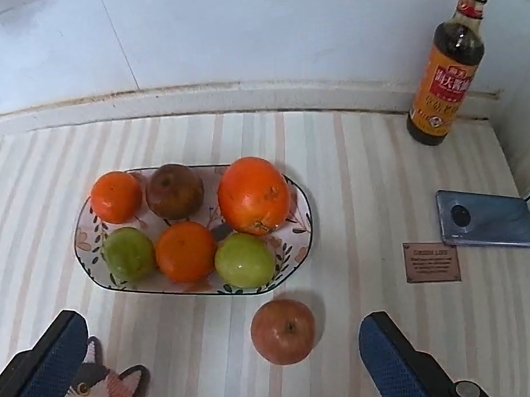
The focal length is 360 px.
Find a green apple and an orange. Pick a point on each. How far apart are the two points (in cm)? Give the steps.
Green apple: at (245, 262), depth ≈ 33.8 cm
Orange: at (184, 252), depth ≈ 35.1 cm
Offset in the image plane ≈ 6.0 cm
Depth offset = 35.1 − 33.8 = 1.3 cm
Distance = √(offset in the image plane² + depth offset²) = √(6.0² + 1.3²) = 6.1 cm
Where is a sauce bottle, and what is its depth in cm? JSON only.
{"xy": [457, 51], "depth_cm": 29.8}
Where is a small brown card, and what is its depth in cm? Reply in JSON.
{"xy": [428, 262], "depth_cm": 36.4}
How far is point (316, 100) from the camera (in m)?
0.469
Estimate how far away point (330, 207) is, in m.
0.414
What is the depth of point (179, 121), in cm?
50.7
